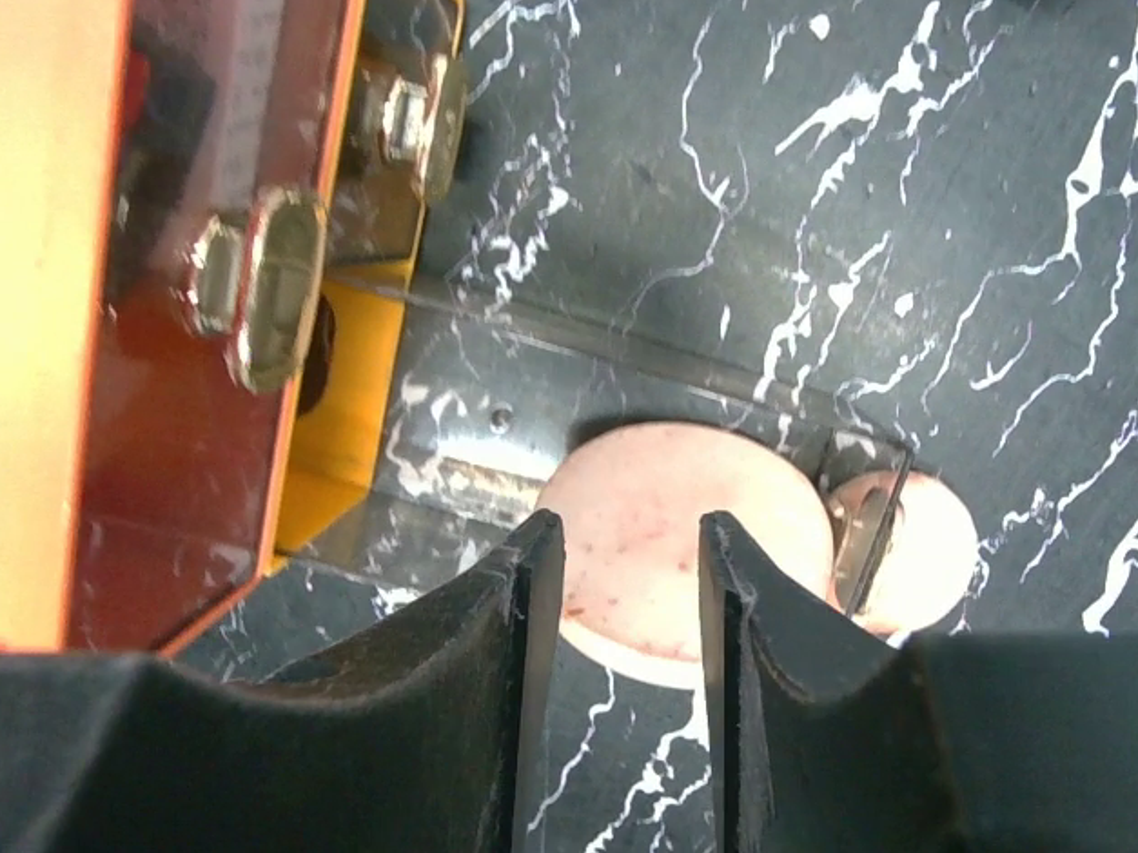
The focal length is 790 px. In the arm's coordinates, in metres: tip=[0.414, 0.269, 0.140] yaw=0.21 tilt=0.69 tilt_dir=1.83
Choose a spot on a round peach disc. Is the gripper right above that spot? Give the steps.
Round peach disc: pixel (663, 470)
Going straight down, the gripper lands at: (653, 424)
Gap right in the picture ~ 0.004 m
Gap up in the picture ~ -0.011 m
Picture right, in the arm's axes = (cos(yaw), sin(yaw)) = (cos(0.21), sin(0.21)) = (0.978, 0.208)
Picture up, in the arm's axes = (-sin(yaw), cos(yaw)) = (-0.208, 0.978)
Move = gap right * picture right + gap up * picture up = 0.004 * (0.978, 0.208) + (-0.011) * (-0.208, 0.978) = (0.006, -0.010) m
Goal = tip + move = (0.414, 0.269) + (0.006, -0.010) = (0.420, 0.259) m
Distance to move = sqrt(0.006**2 + (-0.010)**2) = 0.012 m
Lined up (within 0.02 m)? 0.012 < 0.02, so yes
